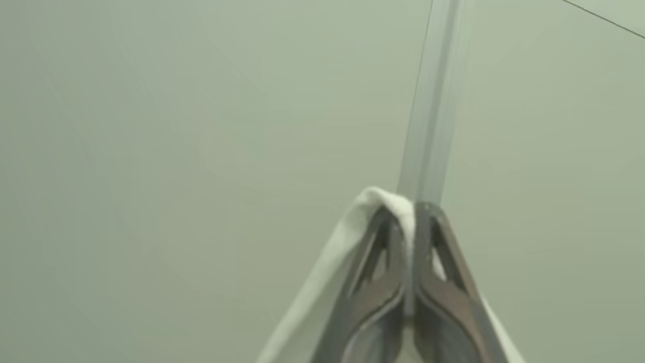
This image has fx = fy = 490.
excess range of the surface at (422, 56) relative to the surface at (70, 113) ... 7.4 centimeters.
the surface at (34, 109) distance to camera ... 43.5 centimeters.
the surface at (54, 299) z-depth ... 43.1 centimeters.
the surface at (54, 299) to the surface at (70, 113) straight line ... 15.5 centimeters.
distance camera to the surface at (28, 152) ... 43.2 centimeters.
the surface at (38, 240) z distance from camera ... 43.0 centimeters.
the surface at (24, 184) ↔ the surface at (422, 56) distance ... 38.2 centimeters.
